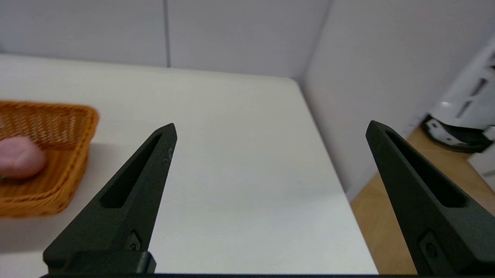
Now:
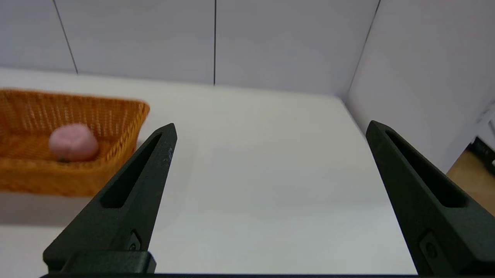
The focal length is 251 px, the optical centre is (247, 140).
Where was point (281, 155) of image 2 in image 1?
[237, 153]
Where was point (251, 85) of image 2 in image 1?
[208, 68]
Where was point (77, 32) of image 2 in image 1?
out of view
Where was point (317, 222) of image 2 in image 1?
[267, 223]
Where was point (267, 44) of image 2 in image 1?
[223, 27]
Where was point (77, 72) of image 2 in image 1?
[4, 52]
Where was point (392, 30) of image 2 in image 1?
[345, 24]
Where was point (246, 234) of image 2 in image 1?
[204, 242]
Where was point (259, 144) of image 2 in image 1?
[216, 142]
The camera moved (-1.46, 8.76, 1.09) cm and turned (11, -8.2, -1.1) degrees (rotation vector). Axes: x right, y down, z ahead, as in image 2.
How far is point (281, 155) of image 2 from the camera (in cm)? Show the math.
Same point in image 1: (237, 153)
Lens distortion: small
With the camera's turn undone = (237, 153) rotated by (-11, 8.2, 1.1) degrees = (273, 203)
Shift in y = 203 - 155 = 48 px
Pixels from centre = 203 - 140 = 63 px
Depth = (focal length · move down - pixels from centre · move ahead) / shift = (251 · 8.76 - 63 · 1.09) / 48 = (2198.76 - 68.67) / 48 = 2130.09 / 48 = 44.4 cm
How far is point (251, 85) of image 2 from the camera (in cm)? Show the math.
Same point in image 1: (208, 68)
Lens distortion: small
With the camera's turn undone = (208, 68) rotated by (-11, 8.2, 1.1) degrees = (246, 118)
Shift in y = 118 - 85 = 33 px
Pixels from centre = 118 - 140 = -22 px
Depth = (focal length · move down - pixels from centre · move ahead) / shift = (251 · 8.76 - (-22) · 1.09) / 33 = (2198.76 - (-23.98)) / 33 = 2222.74 / 33 = 67.4 cm
